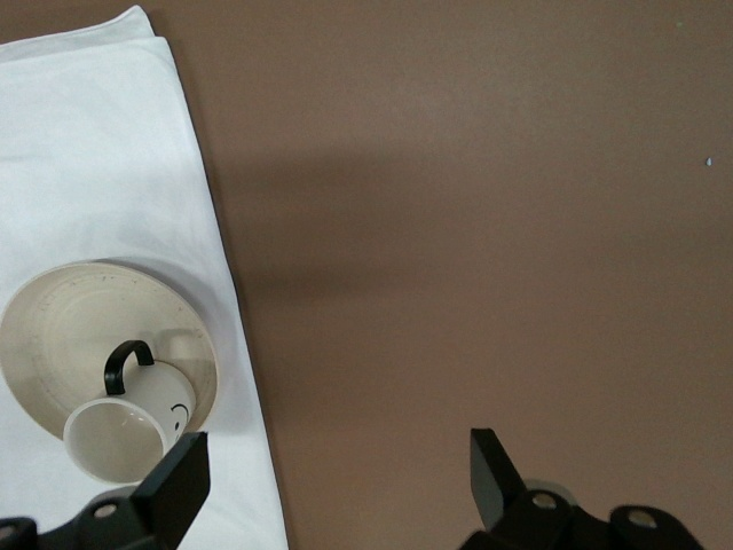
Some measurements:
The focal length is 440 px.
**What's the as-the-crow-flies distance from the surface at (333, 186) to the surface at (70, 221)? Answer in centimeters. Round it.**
27cm

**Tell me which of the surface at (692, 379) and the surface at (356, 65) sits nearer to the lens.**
the surface at (356, 65)

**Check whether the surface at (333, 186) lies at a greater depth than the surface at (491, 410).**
no

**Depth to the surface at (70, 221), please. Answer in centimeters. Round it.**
44cm

